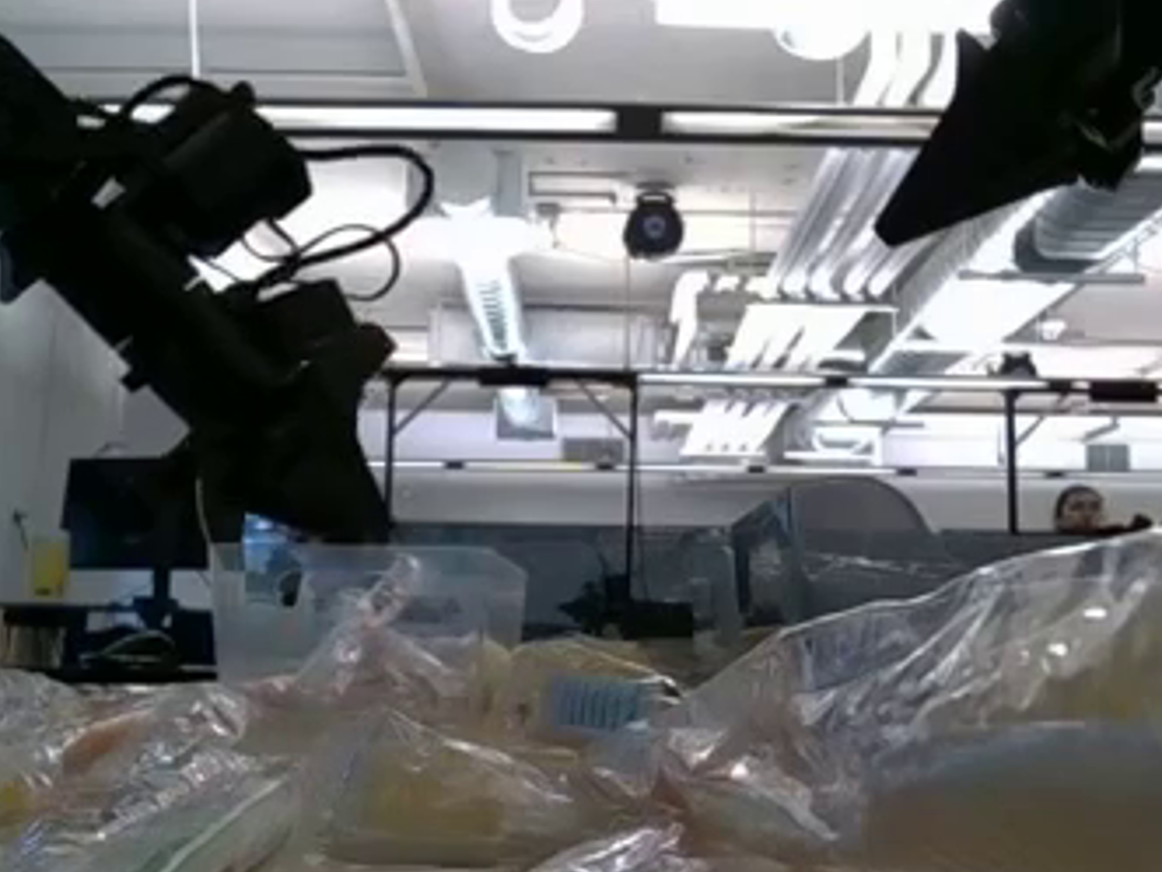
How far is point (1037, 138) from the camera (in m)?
0.413
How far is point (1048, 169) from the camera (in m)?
0.440
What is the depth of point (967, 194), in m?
0.435
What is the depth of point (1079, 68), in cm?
34.7
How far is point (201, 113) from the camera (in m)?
0.568
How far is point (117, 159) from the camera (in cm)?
51.5
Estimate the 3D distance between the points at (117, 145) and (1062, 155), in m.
0.399
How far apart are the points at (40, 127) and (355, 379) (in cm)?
17.2
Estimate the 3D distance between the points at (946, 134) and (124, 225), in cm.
36.1
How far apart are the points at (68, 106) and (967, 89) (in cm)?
37.9
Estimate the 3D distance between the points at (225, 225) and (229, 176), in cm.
2.3
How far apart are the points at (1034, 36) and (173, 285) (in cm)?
38.0
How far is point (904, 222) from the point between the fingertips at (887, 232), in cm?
1.1
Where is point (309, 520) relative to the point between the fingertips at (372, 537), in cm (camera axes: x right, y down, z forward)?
-3.2, -0.9, -0.6
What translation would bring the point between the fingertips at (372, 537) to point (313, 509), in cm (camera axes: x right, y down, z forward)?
-3.1, -1.5, -0.3
